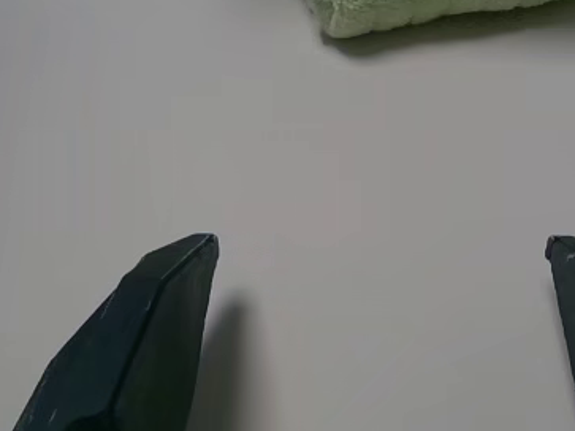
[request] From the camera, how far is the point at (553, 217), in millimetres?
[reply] 137 mm.
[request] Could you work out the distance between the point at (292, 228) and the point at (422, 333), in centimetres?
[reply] 3.6 cm.
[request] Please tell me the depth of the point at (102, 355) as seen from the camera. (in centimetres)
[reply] 8.4 cm.
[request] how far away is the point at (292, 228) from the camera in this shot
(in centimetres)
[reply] 13.7 cm.
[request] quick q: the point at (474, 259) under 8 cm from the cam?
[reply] No.
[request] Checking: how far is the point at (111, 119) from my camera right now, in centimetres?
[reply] 16.3 cm.
